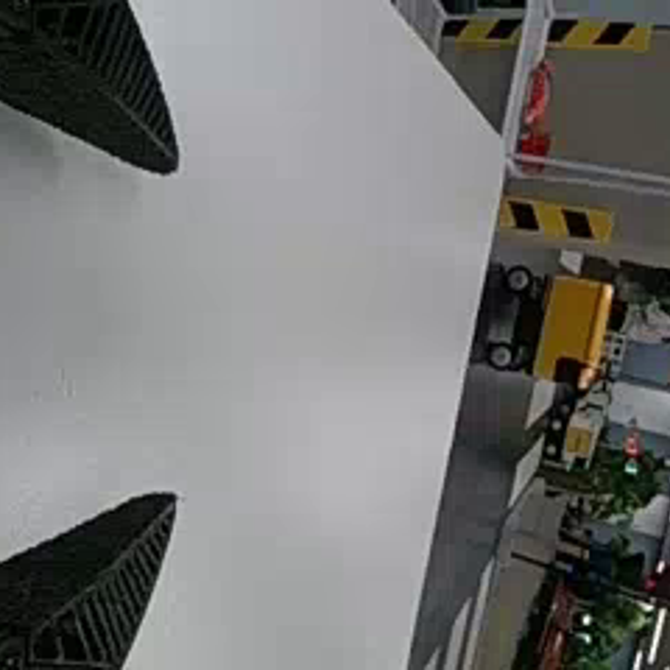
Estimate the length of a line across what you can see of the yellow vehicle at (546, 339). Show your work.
True size ≈ 70.3 cm
Endpoints: (539, 379), (558, 278)
Size in the image = sqrt((558 - 539)^2 + (379 - 278)^2) = 103 px
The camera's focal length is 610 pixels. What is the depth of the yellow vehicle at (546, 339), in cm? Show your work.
Distance = focal length * true size / size in the image = 610 * 70.3 / 103 = 416.3 cm
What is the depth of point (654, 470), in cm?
960.1
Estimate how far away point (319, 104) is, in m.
0.28
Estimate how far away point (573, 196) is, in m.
2.08
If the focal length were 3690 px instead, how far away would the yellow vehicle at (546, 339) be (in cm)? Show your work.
Distance = focal length * true size / size in the image = 3690 * 70.3 / 103 = 2518.5 cm
